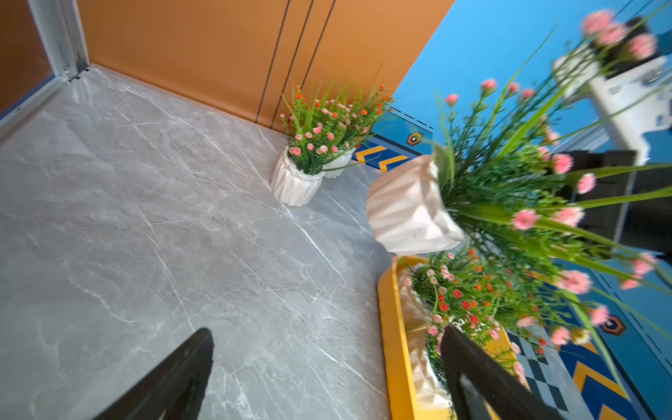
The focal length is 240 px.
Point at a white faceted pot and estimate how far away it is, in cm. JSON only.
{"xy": [295, 187], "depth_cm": 42.2}
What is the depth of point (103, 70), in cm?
43.9
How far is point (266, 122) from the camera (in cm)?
58.8
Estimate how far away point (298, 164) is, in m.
0.41
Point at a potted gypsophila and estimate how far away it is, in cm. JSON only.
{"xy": [327, 127], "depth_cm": 37.3}
